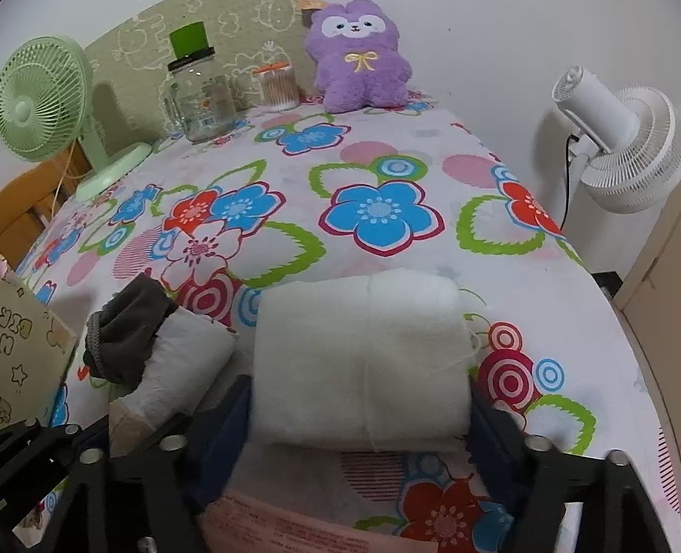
Which one is closer to the lens, point (585, 156) or point (467, 426), in this image? Reply in plain English.
=> It looks like point (467, 426) is nearer.
Find the distance between point (416, 423) and point (229, 423). Reply in plain English.
=> Somewhere around 6 cm.
How much larger is the depth of point (442, 224) than that of point (229, 423)? Reply in plain English.
=> Depth difference is 11 cm.
Please compare point (416, 423) and point (350, 109) and say which is nearer to the camera. Reply in plain English.
=> Point (416, 423) is the nearer one.
Check: point (337, 428) nearer than 4 cm to camera? Write 1 for yes and 0 for no.
=> 0
Using depth, how far is point (337, 428) from point (585, 156)? Reply in plain English.
=> ~61 cm
